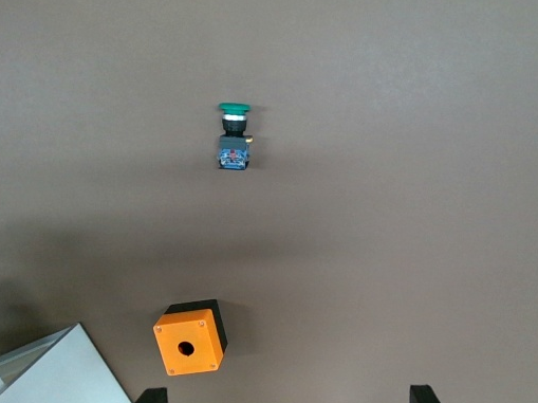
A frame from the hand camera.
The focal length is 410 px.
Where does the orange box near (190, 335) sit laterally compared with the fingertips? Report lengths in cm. 15.2 centimetres left
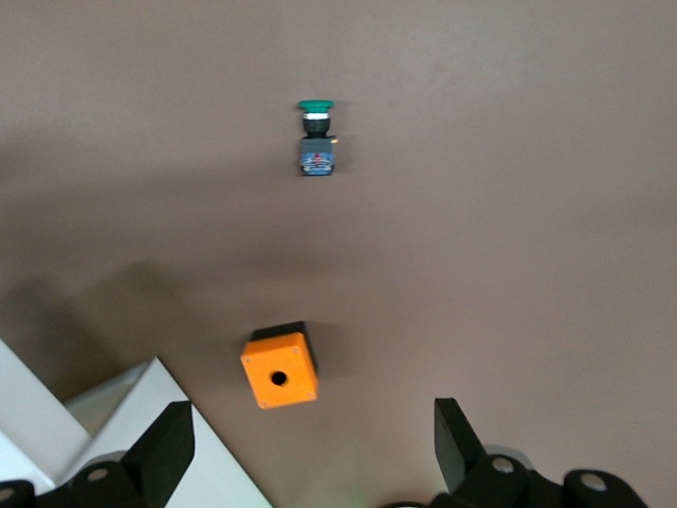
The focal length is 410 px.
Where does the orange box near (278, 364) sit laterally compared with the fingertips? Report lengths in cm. 6.0 centimetres left
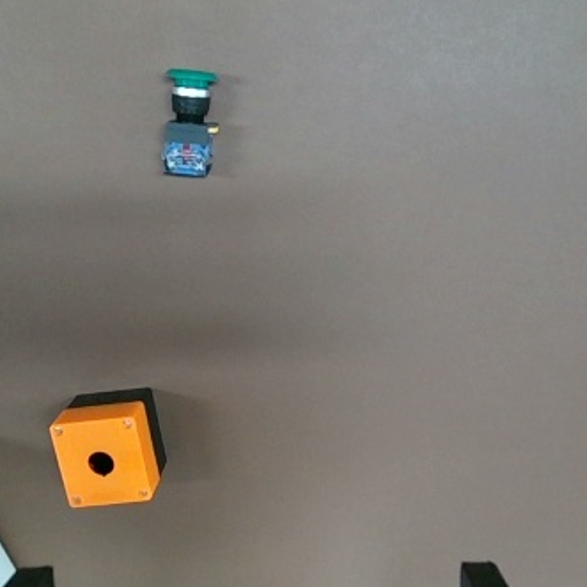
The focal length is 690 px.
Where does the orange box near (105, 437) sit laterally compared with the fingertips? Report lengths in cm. 14.8 centimetres left
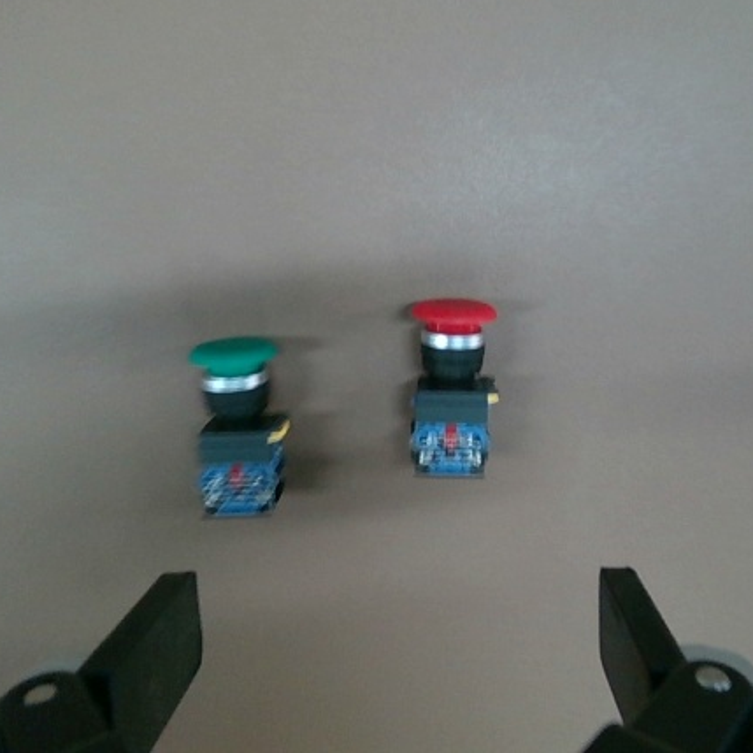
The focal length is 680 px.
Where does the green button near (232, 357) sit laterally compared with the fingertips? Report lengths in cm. 8.4 centimetres left
